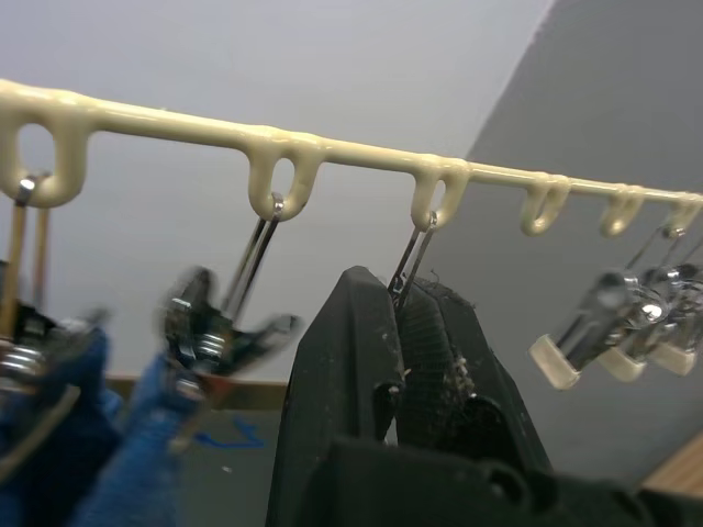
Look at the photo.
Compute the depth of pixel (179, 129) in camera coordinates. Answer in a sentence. The distance between the lens and pixel (179, 129) is 9.1 centimeters.
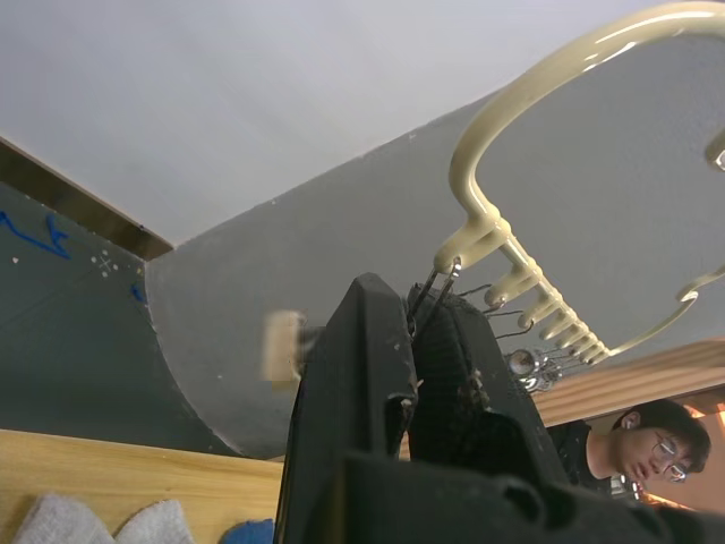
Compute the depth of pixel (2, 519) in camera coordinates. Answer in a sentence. The distance between the lens and pixel (2, 519) is 21.7 centimeters.
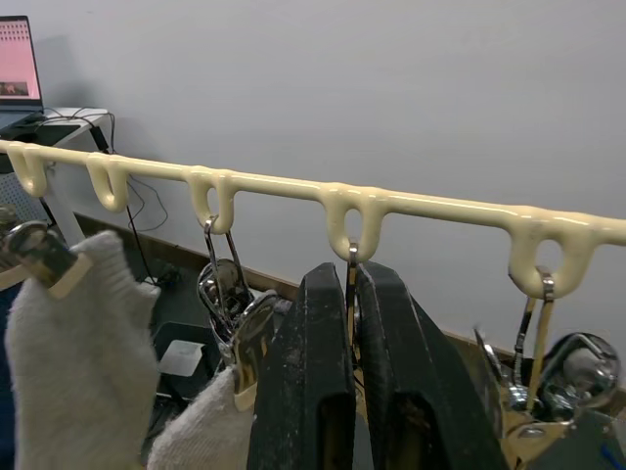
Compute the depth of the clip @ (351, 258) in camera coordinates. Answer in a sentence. The distance between the lens and the clip @ (351, 258) is 10.9 centimeters.
